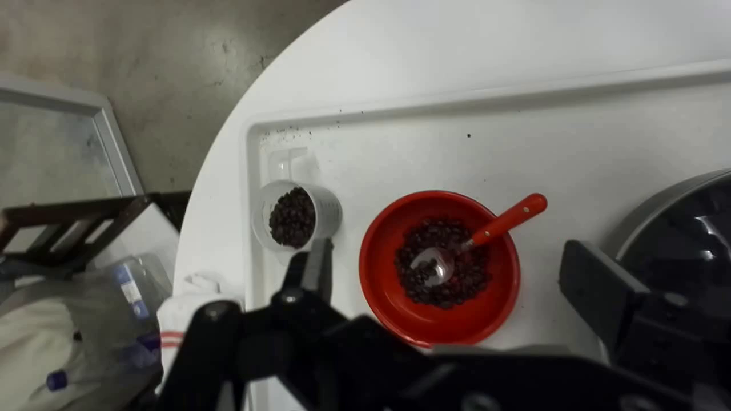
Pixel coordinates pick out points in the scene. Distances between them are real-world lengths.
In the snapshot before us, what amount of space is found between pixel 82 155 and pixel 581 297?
2.028 meters

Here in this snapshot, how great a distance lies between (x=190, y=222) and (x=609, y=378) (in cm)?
61.5

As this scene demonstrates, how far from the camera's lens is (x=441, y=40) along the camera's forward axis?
1.554 feet

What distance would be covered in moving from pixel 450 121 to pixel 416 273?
17.7 cm

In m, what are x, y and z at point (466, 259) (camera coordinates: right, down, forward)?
(0.111, 0.059, 0.458)

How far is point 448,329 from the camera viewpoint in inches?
18.48

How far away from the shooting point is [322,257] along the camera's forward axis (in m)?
0.140

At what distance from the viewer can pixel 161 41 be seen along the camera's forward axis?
1621 millimetres

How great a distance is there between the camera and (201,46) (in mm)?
1548

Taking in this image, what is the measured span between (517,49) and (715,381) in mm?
399

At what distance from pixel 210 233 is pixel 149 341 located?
359mm

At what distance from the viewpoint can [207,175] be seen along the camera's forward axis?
1.972 ft

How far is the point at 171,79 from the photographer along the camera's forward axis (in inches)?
63.38

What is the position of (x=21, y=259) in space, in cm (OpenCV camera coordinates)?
(-68.6, 10.7, 83.9)

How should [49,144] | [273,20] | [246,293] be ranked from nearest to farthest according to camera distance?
[246,293] → [273,20] → [49,144]

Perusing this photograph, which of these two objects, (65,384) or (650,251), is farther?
(65,384)

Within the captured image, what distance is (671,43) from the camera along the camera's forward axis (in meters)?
0.395

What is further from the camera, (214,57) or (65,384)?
(214,57)

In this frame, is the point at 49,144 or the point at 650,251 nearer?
the point at 650,251

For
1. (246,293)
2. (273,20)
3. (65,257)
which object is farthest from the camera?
(273,20)

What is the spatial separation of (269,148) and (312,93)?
3.64 inches

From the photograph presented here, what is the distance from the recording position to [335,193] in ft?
1.731

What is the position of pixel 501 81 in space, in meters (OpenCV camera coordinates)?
(0.147, -0.135, 0.452)
